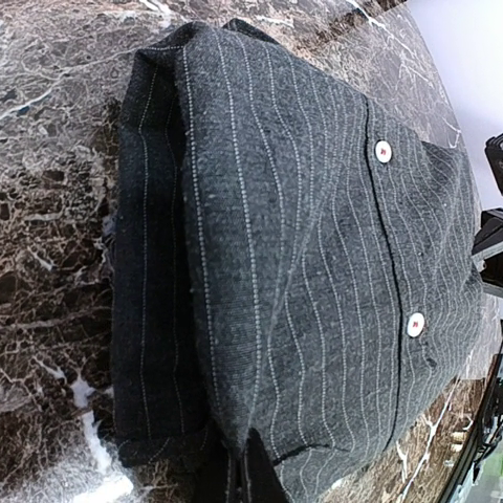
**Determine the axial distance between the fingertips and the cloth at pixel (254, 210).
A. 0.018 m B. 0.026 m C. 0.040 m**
C. 0.040 m

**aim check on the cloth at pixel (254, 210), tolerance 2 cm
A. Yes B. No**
B. No

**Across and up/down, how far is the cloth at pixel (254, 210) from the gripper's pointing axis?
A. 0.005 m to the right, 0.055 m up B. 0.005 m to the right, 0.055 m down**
A. 0.005 m to the right, 0.055 m up

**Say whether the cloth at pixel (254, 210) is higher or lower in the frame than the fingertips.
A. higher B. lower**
A. higher

